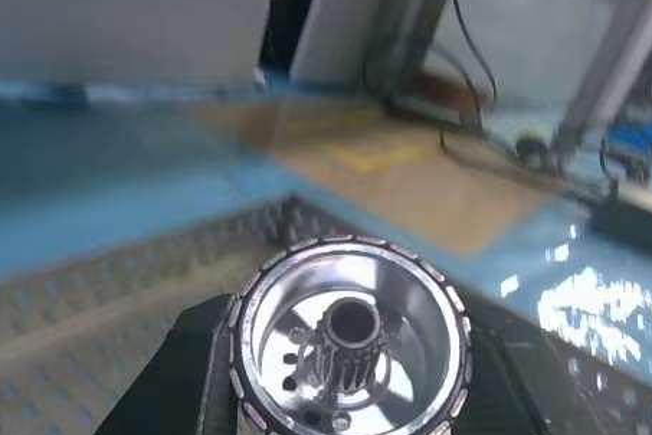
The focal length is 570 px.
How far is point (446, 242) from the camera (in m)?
0.477
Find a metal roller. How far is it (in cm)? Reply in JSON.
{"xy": [350, 330], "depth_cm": 8.7}
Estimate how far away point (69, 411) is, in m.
0.222
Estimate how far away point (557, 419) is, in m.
0.065
